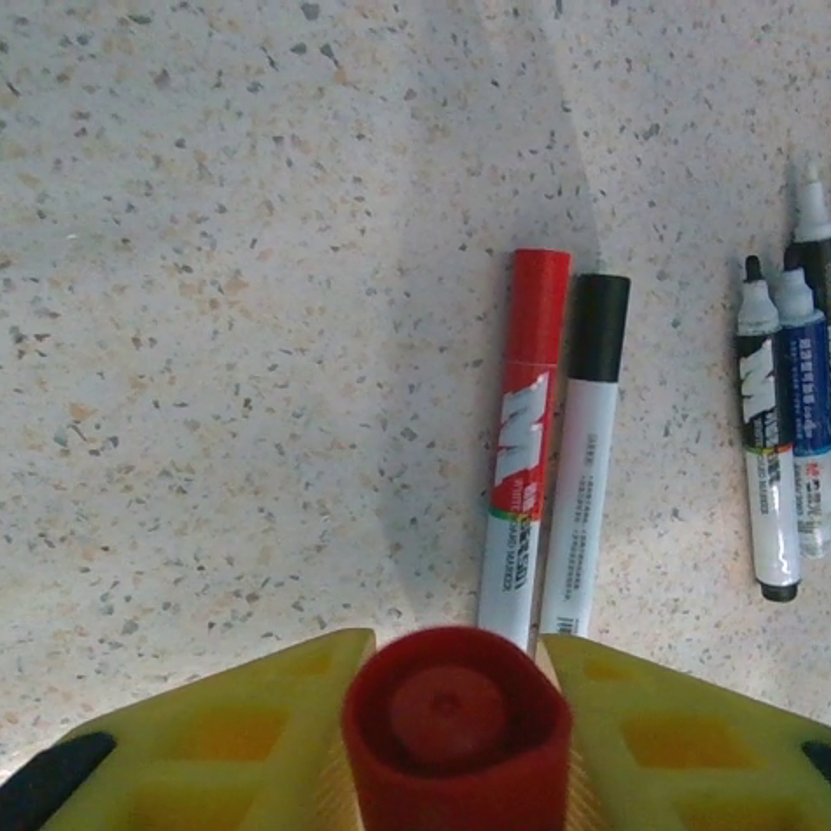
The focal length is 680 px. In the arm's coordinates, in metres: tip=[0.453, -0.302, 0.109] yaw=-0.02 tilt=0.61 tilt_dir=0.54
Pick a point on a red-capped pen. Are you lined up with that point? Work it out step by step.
Red-capped pen: at (520, 438)
Where the gripper would land if it went straight down: (271, 502)
Error right in the image ≈ 0.066 m
Error up in the image ≈ 0.012 m
Image right, in the arm's axes = (cos(yaw), sin(yaw)) = (cos(-0.02), sin(-0.02)) = (1.000, -0.020)
Image up, in the arm's axes = (-sin(yaw), cos(yaw)) = (0.020, 1.000)
Move = error right * image right + error up * image up = 0.066 * (1.000, -0.020) + 0.012 * (0.020, 1.000) = (0.066, 0.011) m
Target = tip + move = (0.453, -0.302) + (0.066, 0.011) = (0.519, -0.291) m
Distance to move = sqrt(0.066^2 + 0.011^2) = 0.067 m
Lined up (within 0.02 m)? 0.067 >= 0.02, so no
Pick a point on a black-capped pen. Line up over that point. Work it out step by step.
Black-capped pen: at (586, 438)
Where the gripper would land if it went straight down: (271, 502)
Error right in the image ≈ 0.089 m
Error up in the image ≈ 0.010 m
Image right, in the arm's axes = (cos(yaw), sin(yaw)) = (cos(-0.02), sin(-0.02)) = (1.000, -0.020)
Image up, in the arm's axes = (-sin(yaw), cos(yaw)) = (0.020, 1.000)
Move = error right * image right + error up * image up = 0.089 * (1.000, -0.020) + 0.010 * (0.020, 1.000) = (0.089, 0.008) m
Target = tip + move = (0.453, -0.302) + (0.089, 0.008) = (0.542, -0.294) m
Distance to move = sqrt(0.089^2 + 0.008^2) = 0.089 m
Already lined up (within 0.02 m)? 0.089 >= 0.02, so no
